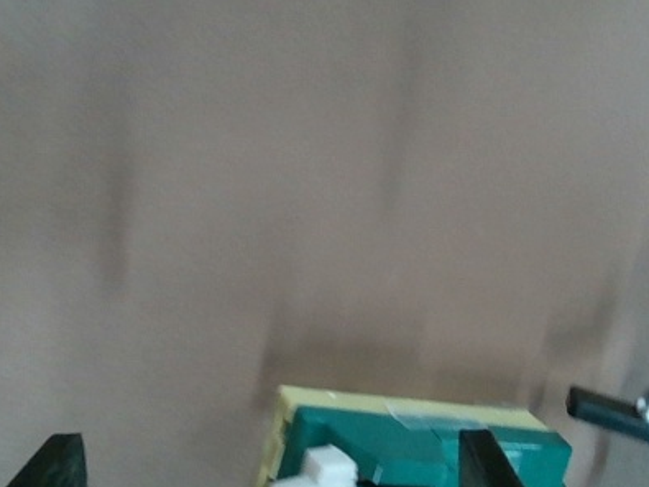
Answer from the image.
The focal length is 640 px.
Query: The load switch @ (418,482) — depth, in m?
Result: About 0.210 m.
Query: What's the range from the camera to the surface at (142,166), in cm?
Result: About 19.8 cm.
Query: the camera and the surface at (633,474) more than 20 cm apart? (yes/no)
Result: Yes.
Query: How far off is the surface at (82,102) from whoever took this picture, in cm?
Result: About 18.7 cm.
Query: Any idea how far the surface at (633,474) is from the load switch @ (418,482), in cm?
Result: About 16.8 cm.
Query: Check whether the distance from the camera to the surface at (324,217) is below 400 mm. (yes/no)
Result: Yes.
